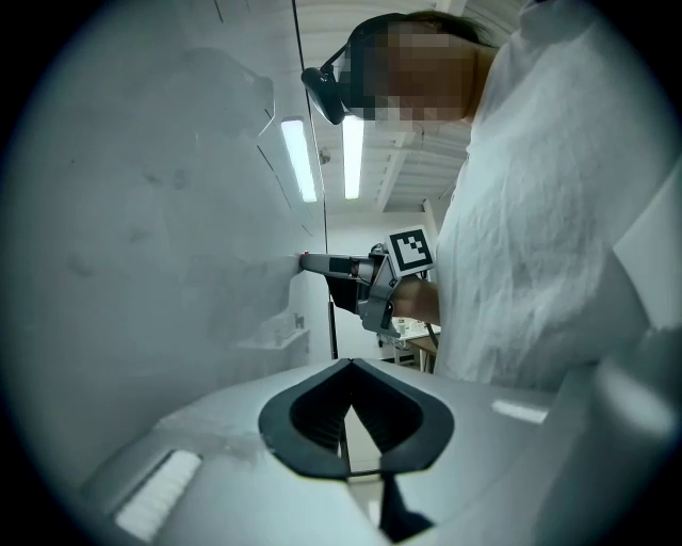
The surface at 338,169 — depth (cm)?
About 190.9 cm
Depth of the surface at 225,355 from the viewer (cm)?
About 8.3 cm
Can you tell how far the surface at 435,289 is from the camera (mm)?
About 212 mm
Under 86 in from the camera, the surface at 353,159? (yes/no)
Yes
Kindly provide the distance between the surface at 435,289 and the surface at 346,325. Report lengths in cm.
About 248.9 cm
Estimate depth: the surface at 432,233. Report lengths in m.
About 2.882 m
